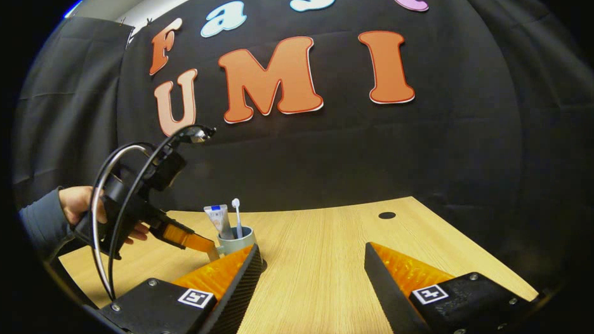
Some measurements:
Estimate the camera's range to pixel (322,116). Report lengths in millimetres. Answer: That's 661 mm.
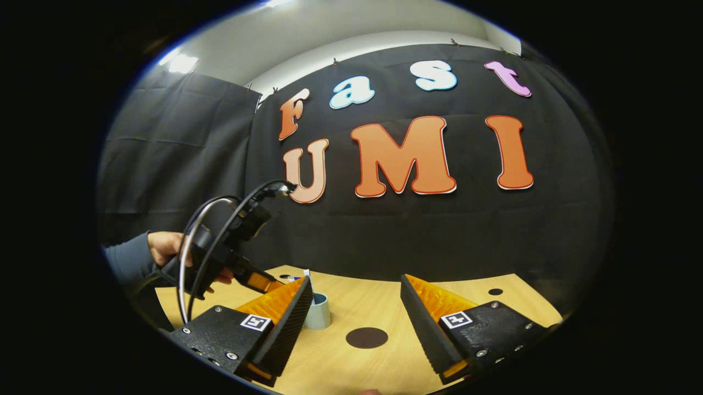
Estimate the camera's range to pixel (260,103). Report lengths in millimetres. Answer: That's 958 mm.
